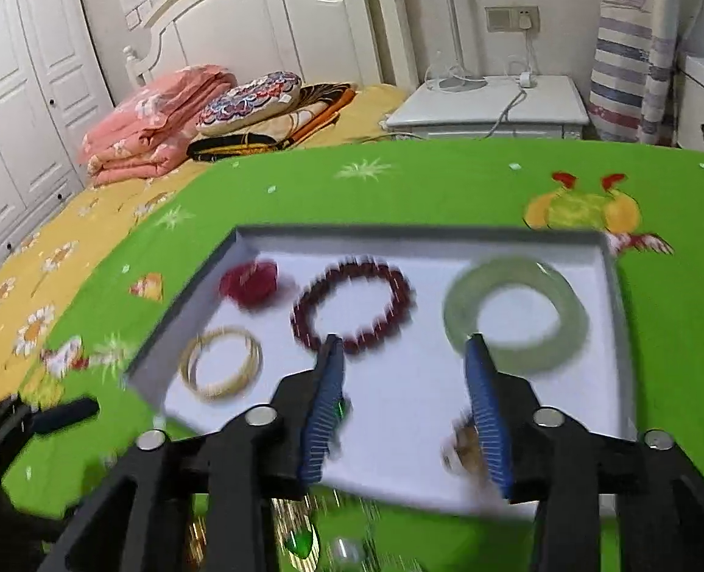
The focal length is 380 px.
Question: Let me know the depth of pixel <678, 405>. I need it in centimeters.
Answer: approx. 13.2 cm

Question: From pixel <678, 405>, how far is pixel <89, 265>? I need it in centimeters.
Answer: approx. 116.1 cm

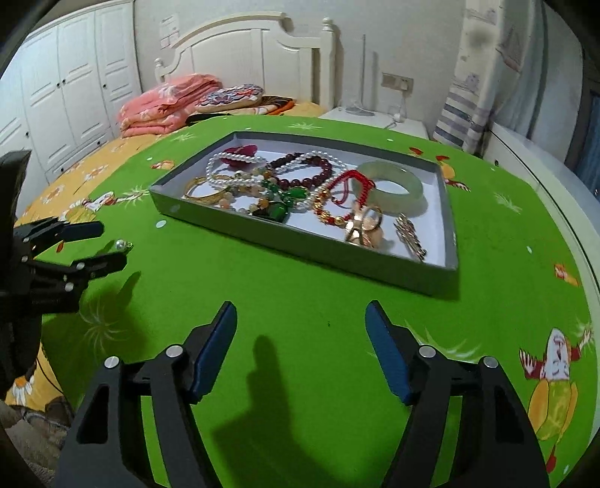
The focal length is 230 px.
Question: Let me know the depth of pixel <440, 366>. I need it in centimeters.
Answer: approx. 6.2 cm

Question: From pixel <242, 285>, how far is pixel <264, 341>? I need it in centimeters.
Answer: approx. 4.6 cm

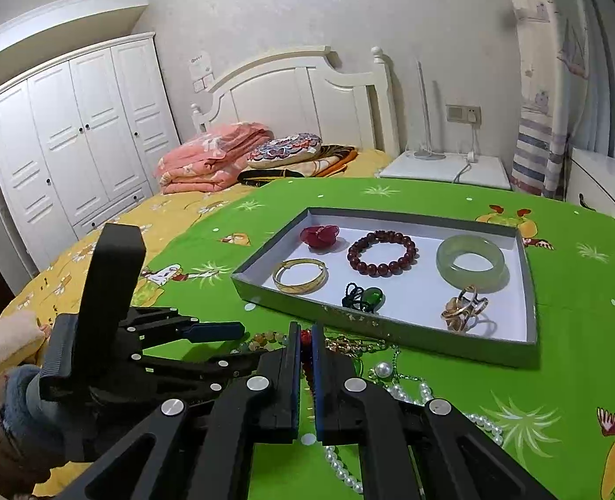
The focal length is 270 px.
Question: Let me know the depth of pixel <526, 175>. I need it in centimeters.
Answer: approx. 71.8 cm

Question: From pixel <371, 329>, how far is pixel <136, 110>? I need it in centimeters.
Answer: approx. 255.8 cm

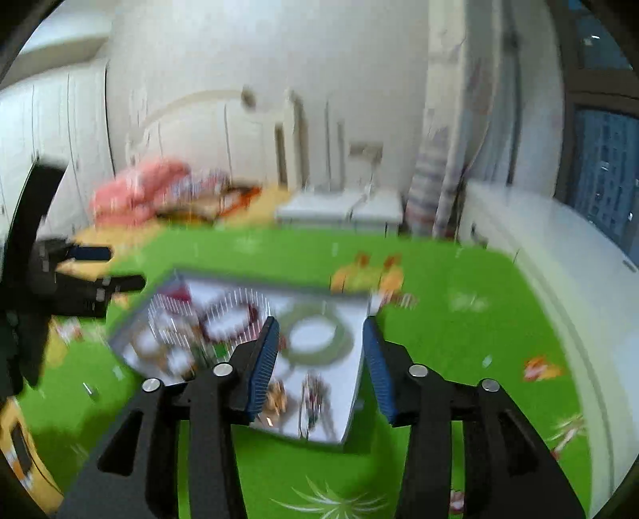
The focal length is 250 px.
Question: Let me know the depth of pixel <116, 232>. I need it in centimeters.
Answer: approx. 106.0 cm

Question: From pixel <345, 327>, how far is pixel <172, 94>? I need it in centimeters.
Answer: approx. 187.9 cm

